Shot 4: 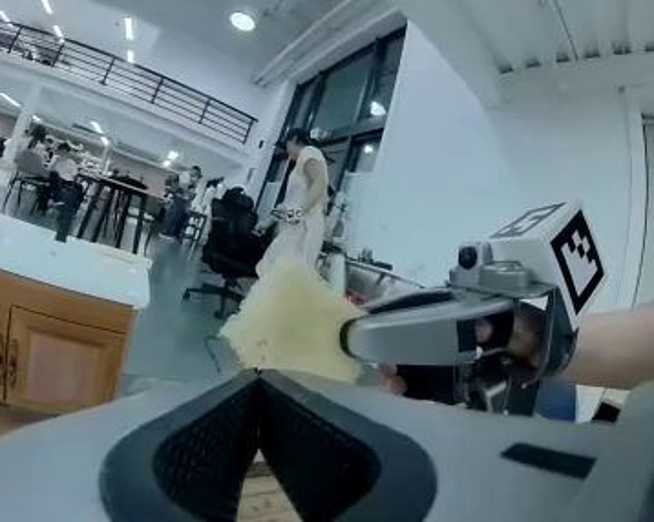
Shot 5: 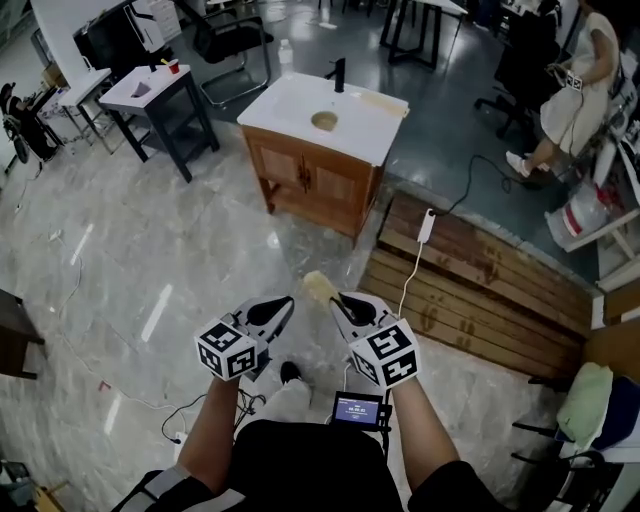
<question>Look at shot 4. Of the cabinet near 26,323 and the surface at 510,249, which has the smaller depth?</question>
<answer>surface at 510,249</answer>
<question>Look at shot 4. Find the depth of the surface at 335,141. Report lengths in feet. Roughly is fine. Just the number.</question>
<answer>14</answer>
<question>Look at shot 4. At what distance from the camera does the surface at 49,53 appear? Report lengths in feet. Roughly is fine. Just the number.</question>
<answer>10</answer>
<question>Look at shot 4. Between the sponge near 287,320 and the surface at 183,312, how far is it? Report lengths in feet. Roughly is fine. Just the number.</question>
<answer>7</answer>
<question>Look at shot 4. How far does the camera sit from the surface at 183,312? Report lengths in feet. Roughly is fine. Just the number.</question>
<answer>6</answer>
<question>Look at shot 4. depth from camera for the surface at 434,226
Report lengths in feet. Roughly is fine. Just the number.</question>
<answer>8</answer>
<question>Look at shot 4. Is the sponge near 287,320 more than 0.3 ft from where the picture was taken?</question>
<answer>yes</answer>
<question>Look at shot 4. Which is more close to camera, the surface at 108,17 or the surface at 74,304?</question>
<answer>surface at 74,304</answer>
